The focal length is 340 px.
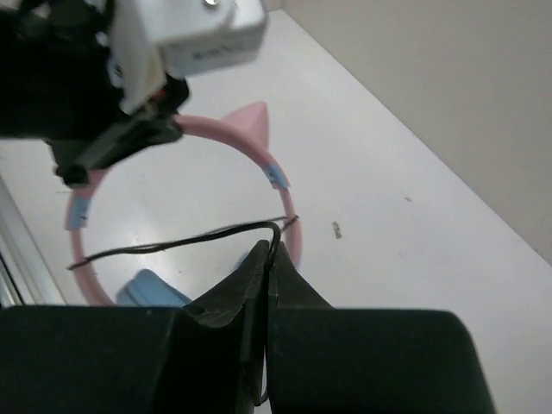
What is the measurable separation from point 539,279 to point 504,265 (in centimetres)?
6.8

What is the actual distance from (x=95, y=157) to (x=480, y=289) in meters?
0.61

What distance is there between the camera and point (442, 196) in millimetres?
659

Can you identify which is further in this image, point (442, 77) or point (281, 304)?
point (442, 77)

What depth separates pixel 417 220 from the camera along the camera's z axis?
0.62 m

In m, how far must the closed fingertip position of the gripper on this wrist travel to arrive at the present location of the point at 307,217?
0.42

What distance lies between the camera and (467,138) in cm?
63.8

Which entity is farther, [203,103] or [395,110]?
[395,110]

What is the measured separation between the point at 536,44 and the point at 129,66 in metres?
0.58

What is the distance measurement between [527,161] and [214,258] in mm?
549

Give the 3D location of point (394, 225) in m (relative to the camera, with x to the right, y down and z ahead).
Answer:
(0.197, 0.037, 0.601)

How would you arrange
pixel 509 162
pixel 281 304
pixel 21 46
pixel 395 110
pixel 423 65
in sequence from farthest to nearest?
pixel 395 110 > pixel 423 65 > pixel 509 162 > pixel 21 46 > pixel 281 304

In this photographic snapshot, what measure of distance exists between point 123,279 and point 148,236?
6.9 centimetres

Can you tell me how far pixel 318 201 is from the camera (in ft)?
1.94

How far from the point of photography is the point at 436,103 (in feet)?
2.15

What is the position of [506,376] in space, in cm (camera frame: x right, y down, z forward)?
(33.8, 26.1, 50.7)

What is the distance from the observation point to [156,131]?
22.8cm

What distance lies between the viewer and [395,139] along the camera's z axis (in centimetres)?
70.9

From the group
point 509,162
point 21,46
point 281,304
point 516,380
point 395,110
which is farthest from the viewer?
point 395,110

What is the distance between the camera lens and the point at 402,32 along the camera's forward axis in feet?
2.10

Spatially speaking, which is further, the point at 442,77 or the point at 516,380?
the point at 442,77

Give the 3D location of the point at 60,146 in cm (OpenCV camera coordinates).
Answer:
(-11.8, -3.1, 17.8)

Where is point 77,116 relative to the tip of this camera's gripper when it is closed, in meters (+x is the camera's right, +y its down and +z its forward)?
(-0.090, -0.060, 0.006)

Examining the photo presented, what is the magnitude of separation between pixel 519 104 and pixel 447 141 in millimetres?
148

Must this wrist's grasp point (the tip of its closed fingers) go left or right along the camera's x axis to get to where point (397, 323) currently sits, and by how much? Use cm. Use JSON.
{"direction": "right", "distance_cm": 1.7}

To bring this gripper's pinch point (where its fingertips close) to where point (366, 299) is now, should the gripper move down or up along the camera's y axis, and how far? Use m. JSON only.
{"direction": "down", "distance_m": 0.128}

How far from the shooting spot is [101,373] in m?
0.03
